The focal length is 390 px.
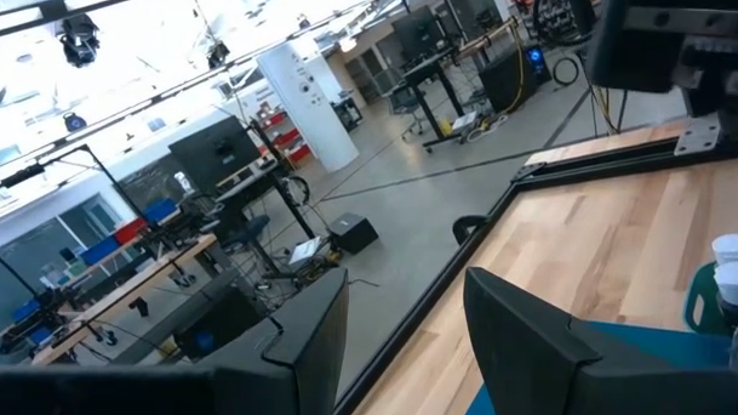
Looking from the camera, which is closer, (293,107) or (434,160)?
(434,160)

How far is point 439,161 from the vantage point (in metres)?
4.549

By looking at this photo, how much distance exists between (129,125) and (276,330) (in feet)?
18.352

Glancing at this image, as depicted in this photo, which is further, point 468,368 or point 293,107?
point 293,107

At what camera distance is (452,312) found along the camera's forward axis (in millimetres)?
602

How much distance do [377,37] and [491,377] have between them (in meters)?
6.391

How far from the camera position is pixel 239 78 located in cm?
540.1

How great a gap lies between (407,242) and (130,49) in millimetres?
3854

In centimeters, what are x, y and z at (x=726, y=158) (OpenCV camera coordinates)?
(52.5, -7.2, 56.9)

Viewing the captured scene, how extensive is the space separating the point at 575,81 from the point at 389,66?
2.576 meters

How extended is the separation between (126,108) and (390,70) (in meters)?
3.543

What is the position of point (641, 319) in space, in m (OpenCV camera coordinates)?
(0.296, 0.122, 0.418)

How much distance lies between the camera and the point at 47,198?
13.654 feet

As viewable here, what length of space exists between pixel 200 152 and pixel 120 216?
2.060 meters

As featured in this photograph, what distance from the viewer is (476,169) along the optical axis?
12.256 ft

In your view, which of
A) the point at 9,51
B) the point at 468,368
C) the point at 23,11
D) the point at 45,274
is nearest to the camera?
the point at 468,368

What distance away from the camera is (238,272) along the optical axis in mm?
2875

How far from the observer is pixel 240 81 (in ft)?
17.730

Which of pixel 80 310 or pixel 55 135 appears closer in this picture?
pixel 80 310

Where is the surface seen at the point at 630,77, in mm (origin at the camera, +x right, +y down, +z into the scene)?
(124, -62, 184)

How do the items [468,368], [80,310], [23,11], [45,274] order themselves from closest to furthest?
[468,368]
[23,11]
[80,310]
[45,274]

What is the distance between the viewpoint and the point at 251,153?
346.1cm

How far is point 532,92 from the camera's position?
4858mm
